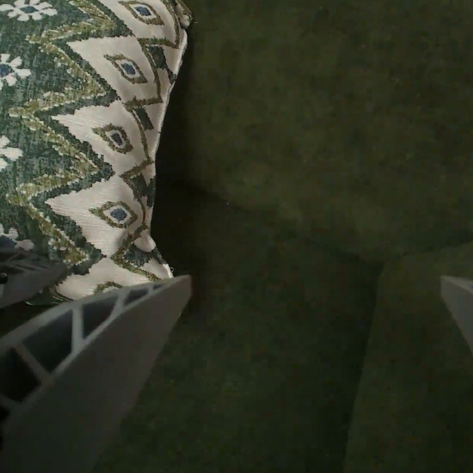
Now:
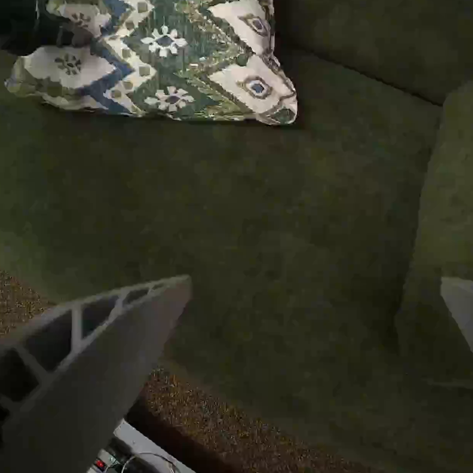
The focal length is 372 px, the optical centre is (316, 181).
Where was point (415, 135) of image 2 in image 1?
[344, 324]
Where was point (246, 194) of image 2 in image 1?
[122, 448]
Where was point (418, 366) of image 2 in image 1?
out of view
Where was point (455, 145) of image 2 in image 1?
[389, 380]
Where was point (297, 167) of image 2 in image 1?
[191, 399]
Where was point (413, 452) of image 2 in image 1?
out of view
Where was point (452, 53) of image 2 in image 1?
[388, 222]
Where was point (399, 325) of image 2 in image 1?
out of view
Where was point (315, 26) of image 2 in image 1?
[227, 181]
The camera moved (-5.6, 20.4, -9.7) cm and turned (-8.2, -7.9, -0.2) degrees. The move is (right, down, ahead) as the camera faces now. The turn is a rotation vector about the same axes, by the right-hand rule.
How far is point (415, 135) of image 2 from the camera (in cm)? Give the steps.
Same point in image 1: (344, 324)
Lens distortion: small
Corrected for the turn = (344, 324) rotated by (8.2, 7.9, 0.2) degrees = (394, 268)
Disparity in y = 268 - 135 = 133 px
Pixels from centre = 268 - 181 = 87 px
Depth = (focal length * move down - pixels from centre * move ahead) / disparity = (372 * 20.4 - 87 * (-9.7)) / 133 = (7588.8 - (-843.9)) / 133 = 8432.7 / 133 = 63.4 cm
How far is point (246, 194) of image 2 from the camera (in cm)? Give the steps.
Same point in image 1: (122, 448)
Lens distortion: too large to triangulate
Estimated depth ≈ 49.3 cm
